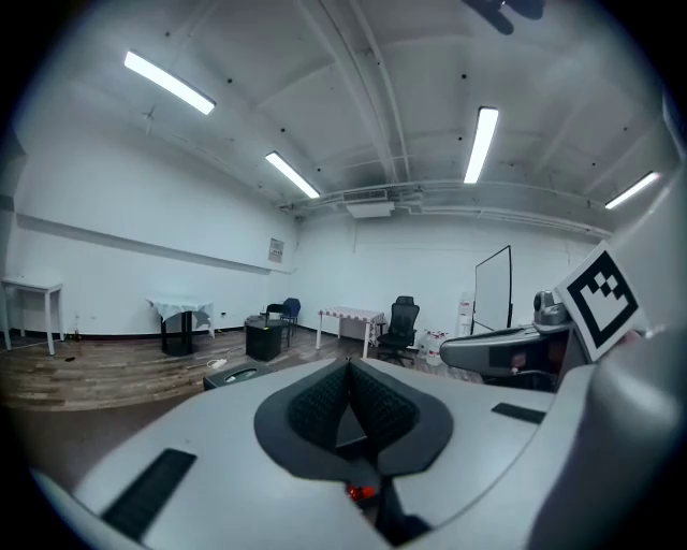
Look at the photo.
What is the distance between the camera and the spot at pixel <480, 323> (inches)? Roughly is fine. 80 inches from the camera.
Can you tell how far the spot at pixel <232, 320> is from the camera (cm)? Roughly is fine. The depth is 313 centimeters.
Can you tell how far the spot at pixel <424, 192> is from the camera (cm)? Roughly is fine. The spot at pixel <424, 192> sits about 323 centimeters away.
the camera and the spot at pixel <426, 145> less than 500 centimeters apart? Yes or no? yes
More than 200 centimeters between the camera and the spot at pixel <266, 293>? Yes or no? yes
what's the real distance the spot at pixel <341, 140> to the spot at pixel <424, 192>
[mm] 2111 millimeters
